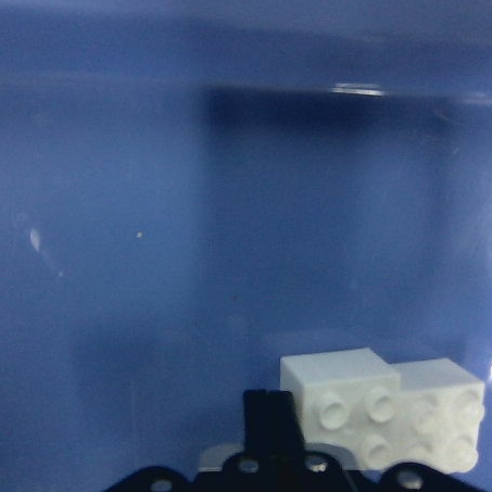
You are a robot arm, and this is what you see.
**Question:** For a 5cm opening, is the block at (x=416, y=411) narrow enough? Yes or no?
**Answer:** yes

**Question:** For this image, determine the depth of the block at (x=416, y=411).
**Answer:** I'd say 15.4cm.

